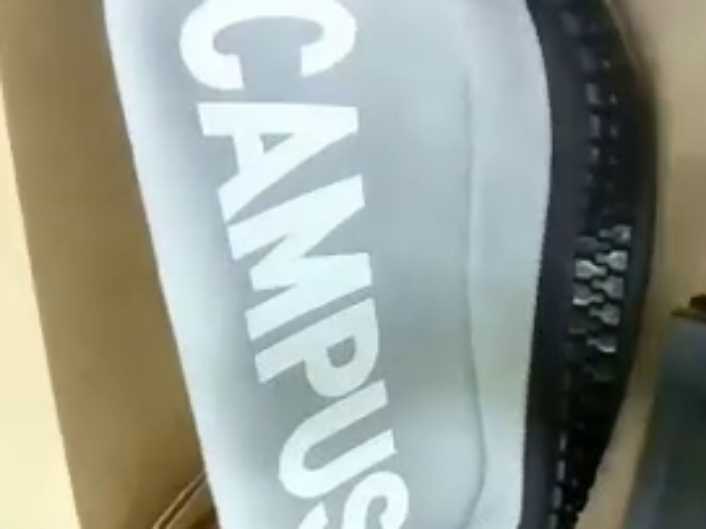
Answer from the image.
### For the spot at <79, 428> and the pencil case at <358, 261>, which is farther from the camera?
The spot at <79, 428>.

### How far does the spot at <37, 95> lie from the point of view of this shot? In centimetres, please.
22.1 centimetres.

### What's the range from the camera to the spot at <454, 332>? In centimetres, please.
I'd say 22.9 centimetres.

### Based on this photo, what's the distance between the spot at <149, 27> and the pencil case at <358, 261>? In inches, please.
Straight line: 2.8 inches.

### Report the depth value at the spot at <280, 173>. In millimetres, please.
Roughly 201 millimetres from the viewpoint.

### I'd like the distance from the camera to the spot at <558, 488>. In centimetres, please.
Its depth is about 24.0 centimetres.

